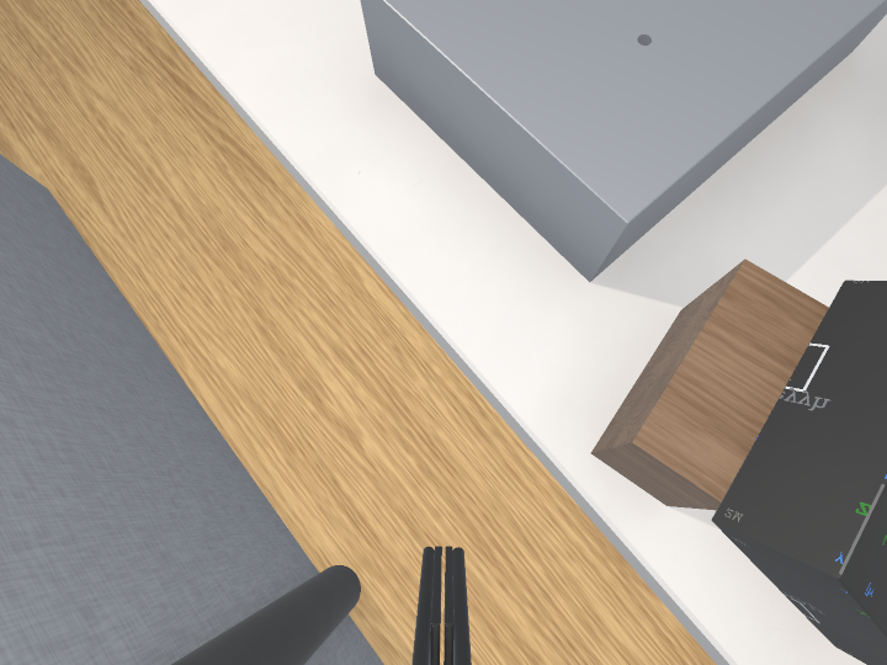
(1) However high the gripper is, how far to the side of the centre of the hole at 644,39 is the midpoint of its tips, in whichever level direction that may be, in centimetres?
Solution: 21.0
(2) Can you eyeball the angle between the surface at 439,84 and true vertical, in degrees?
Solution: 0
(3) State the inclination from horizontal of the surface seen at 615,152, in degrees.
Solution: 0
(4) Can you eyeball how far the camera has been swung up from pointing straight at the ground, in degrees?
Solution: 16
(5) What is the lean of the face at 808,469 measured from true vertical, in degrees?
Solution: 37
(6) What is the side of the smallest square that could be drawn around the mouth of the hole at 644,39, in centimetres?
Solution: 0.6
